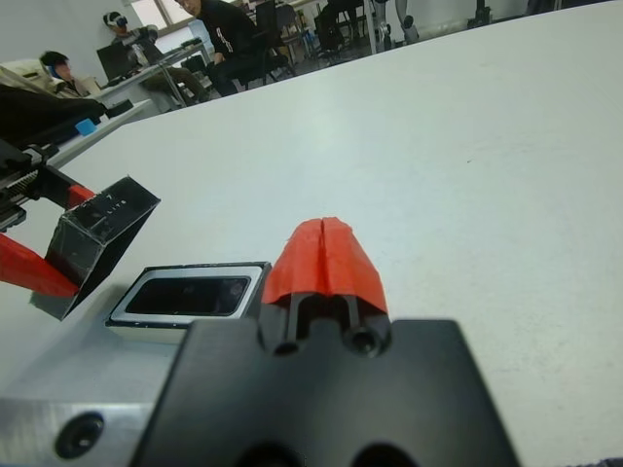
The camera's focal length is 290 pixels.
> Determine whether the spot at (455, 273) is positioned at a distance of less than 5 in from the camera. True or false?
False.
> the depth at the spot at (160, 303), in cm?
17.9 cm.
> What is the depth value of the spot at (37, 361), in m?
0.205 m.
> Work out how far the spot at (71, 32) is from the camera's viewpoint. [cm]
218.0 cm.
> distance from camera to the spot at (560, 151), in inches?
7.8 in.
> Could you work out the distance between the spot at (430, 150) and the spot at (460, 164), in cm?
3.7 cm.
